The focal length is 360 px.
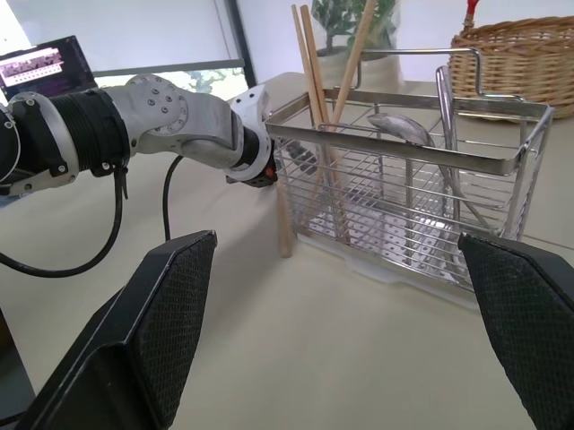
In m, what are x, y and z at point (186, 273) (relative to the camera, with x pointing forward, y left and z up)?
(0.079, 0.022, -0.014)

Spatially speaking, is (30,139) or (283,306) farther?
(283,306)

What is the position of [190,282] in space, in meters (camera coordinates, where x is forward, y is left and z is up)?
(0.081, 0.021, -0.016)

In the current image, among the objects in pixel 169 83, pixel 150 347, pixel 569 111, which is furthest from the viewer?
pixel 569 111

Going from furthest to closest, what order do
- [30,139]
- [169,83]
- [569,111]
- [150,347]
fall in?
[569,111], [169,83], [30,139], [150,347]

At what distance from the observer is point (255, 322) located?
1.022 ft

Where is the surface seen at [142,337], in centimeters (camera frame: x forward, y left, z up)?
(5.9, 2.4, -2.1)

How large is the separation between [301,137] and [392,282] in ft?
0.50

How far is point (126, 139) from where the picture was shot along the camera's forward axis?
0.879 feet

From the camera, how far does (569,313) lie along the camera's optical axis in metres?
0.06

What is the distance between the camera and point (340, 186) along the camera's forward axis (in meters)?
0.33

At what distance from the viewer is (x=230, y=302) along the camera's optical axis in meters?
0.34

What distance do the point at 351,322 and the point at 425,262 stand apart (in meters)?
0.09

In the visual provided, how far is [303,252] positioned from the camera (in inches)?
14.60

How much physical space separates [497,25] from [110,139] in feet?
2.36

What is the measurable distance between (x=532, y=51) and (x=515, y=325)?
56.1cm

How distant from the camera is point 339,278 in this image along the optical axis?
333 mm

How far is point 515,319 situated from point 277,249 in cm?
31.2

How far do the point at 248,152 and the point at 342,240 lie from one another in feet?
0.43

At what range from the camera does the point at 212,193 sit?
51.1 centimetres

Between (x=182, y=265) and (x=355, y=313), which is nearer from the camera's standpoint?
(x=182, y=265)

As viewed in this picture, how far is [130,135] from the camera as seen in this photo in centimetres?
26.9
